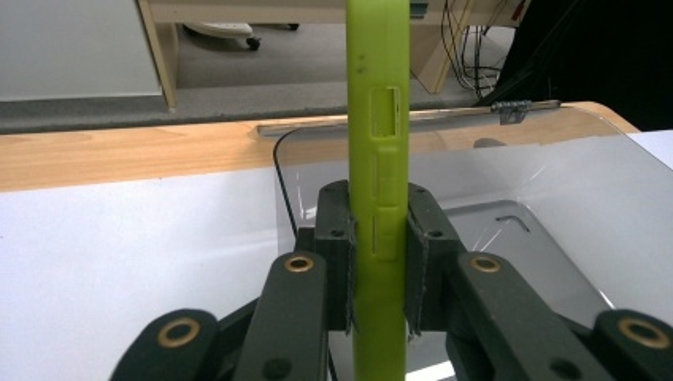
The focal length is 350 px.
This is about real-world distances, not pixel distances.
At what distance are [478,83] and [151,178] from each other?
1.79 m

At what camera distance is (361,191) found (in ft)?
0.29

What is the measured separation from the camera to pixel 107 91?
1.22m

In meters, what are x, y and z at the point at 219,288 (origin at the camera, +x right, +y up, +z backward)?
(-0.077, -0.064, -0.223)

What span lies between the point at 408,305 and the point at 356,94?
0.06 meters

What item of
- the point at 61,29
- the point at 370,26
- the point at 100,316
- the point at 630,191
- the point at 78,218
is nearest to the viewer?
the point at 370,26

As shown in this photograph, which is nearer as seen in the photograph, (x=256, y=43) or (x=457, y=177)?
(x=457, y=177)

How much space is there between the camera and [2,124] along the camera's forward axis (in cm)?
115.8

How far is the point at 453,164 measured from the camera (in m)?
0.26

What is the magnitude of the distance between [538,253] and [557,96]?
4.519 ft

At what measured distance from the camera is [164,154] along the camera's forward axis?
326mm

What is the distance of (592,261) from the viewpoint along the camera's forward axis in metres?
0.26

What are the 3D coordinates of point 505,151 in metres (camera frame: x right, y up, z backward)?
(0.129, 0.030, -0.264)

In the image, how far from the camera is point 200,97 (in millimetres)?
1421

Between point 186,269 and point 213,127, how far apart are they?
180mm

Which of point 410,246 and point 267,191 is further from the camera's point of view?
point 267,191

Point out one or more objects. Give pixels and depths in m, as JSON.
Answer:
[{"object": "case", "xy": [378, 159], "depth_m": 0.087}]

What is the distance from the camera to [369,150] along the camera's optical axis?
8.7 cm
